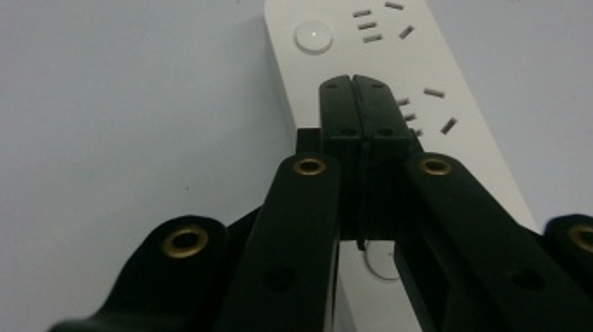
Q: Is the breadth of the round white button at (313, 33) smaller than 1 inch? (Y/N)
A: Y.
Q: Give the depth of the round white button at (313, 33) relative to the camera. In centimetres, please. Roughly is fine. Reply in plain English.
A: The round white button at (313, 33) sits 15 centimetres from the camera.
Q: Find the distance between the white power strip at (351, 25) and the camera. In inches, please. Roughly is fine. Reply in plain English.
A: Relative to the camera, the white power strip at (351, 25) sits at a depth of 6 inches.
